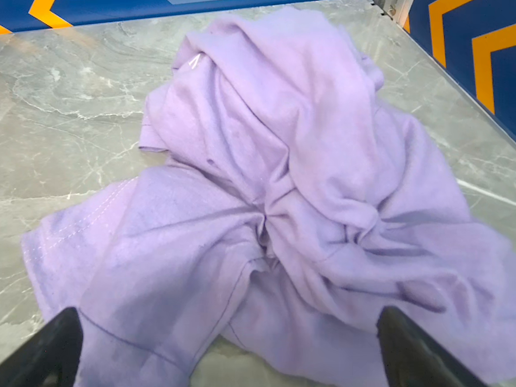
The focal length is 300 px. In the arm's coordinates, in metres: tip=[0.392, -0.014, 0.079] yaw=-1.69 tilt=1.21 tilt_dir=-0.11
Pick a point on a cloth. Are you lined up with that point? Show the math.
Cloth: pixel (274, 178)
Going straight down, the gripper lands at: (233, 366)
Gap right in the picture ≈ 0.023 m
Gap up in the picture ≈ 0.065 m
Picture right, in the arm's axes = (cos(yaw), sin(yaw)) = (cos(-1.69), sin(-1.69)) = (-0.119, -0.993)
Picture up, in the arm's axes = (-sin(yaw), cos(yaw)) = (0.993, -0.119)
Move = gap right * picture right + gap up * picture up = 0.023 * (-0.119, -0.993) + 0.065 * (0.993, -0.119) = (0.062, -0.031) m
Goal = tip + move = (0.392, -0.014) + (0.062, -0.031) = (0.454, -0.045) m
Distance to move = sqrt(0.062^2 + (-0.031)^2) = 0.069 m
Lined up (within 0.02 m)? 0.069 >= 0.02, so no
